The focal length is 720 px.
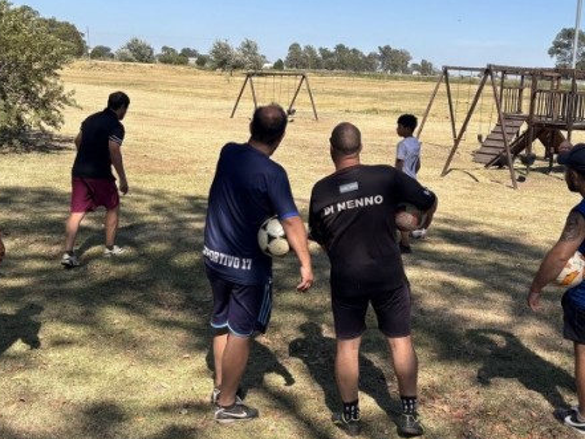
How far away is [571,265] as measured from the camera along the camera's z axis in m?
4.11

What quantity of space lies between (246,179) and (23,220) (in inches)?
256

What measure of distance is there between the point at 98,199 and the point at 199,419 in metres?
3.70

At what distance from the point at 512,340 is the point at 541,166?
14004 millimetres

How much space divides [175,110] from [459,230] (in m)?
23.4

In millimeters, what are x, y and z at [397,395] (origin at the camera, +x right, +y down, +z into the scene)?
(704, 1182, 4845)

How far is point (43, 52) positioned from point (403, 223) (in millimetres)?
14583

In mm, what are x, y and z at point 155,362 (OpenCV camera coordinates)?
(-978, 1027, 5242)

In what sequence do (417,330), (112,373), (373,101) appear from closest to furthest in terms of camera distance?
(112,373) < (417,330) < (373,101)

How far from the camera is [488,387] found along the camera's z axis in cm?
500

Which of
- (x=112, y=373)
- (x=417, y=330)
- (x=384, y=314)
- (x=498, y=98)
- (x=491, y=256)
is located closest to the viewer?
(x=384, y=314)

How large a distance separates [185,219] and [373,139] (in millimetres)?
13856

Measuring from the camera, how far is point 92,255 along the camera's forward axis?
7.99 meters

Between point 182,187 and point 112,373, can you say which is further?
point 182,187

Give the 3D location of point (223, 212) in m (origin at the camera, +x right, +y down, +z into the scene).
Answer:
(-0.38, -0.04, 4.06)

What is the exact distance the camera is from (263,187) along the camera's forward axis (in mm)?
3924

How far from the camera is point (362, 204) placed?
393 cm

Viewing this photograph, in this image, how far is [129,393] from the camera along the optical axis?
4737mm

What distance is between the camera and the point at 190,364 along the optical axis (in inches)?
206

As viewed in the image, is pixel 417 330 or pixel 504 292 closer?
pixel 417 330

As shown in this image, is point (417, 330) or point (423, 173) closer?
point (417, 330)

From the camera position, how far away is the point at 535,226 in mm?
10936

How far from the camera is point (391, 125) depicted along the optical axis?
29328 mm
